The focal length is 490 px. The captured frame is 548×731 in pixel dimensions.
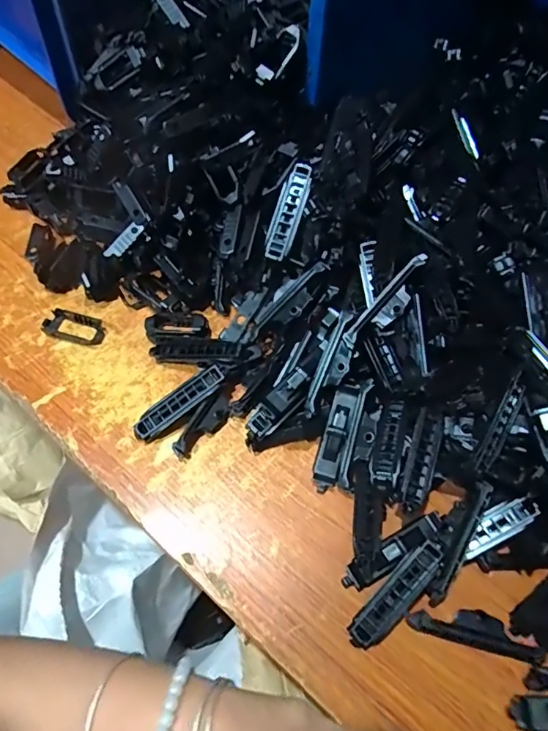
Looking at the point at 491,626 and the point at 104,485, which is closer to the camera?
the point at 491,626

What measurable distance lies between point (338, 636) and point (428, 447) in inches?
5.31

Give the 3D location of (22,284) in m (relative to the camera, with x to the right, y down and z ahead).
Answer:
(-0.220, -0.071, 0.424)

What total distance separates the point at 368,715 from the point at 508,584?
0.399 ft

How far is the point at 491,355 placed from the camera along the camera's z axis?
33.6 cm

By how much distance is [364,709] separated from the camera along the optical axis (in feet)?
0.951

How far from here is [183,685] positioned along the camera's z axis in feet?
0.891

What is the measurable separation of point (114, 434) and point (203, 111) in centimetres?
25.7

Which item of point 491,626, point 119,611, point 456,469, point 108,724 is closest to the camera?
point 108,724

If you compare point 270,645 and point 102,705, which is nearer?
point 102,705

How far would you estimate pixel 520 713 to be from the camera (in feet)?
0.922

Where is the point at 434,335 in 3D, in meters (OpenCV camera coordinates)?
(0.115, -0.022, 0.347)

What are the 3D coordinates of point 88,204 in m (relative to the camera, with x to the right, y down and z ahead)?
(-0.167, -0.144, 0.435)

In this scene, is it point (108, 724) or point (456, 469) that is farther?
point (456, 469)

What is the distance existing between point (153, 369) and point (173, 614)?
1.032 feet

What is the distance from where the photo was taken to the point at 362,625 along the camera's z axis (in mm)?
298

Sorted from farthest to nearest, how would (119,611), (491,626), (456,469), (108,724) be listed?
(119,611), (456,469), (491,626), (108,724)

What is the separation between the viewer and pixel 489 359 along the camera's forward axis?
0.336 meters

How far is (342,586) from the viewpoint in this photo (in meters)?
0.318

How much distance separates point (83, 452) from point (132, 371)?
7.3cm

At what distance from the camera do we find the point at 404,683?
0.964 ft

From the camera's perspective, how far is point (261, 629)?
0.306 meters

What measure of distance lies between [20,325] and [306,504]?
276 millimetres
